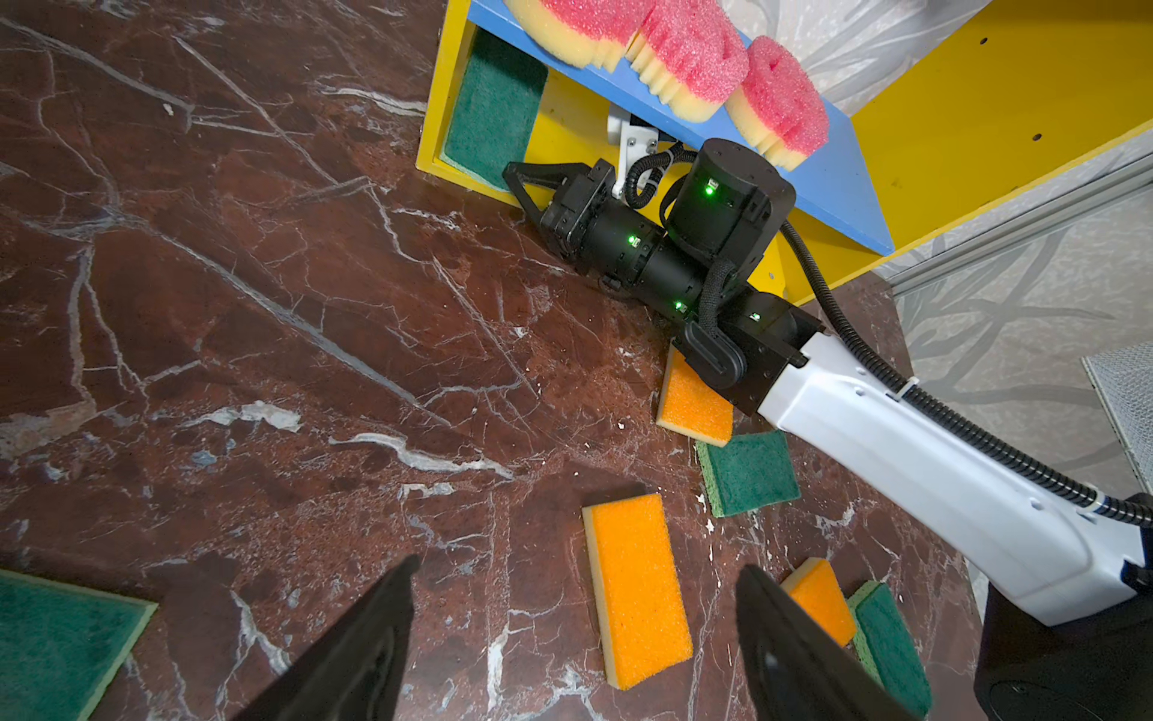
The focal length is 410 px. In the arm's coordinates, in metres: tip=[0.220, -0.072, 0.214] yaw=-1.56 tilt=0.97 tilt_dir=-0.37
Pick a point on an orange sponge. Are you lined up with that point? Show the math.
Orange sponge: at (637, 586)
Where the gripper would land, going straight down: (414, 565)
Offset right in the image ≈ 0.164 m
Offset up in the image ≈ -0.017 m
Image right, in the arm's axes = (cos(yaw), sin(yaw)) = (cos(-1.56), sin(-1.56)) = (0.011, -1.000)
Image up, in the arm's axes = (-sin(yaw), cos(yaw)) = (1.000, 0.011)
Move = offset right · image right + offset up · image up = 0.164 · (0.011, -1.000) + (-0.017) · (1.000, 0.011) = (-0.015, -0.164) m
Goal = tip + move = (0.220, -0.072) + (-0.015, -0.164) = (0.205, -0.236) m
Distance to move = √((-0.015)² + (-0.164)²) = 0.165 m
Lined up (within 0.02 m)? 0.165 ≥ 0.02, so no
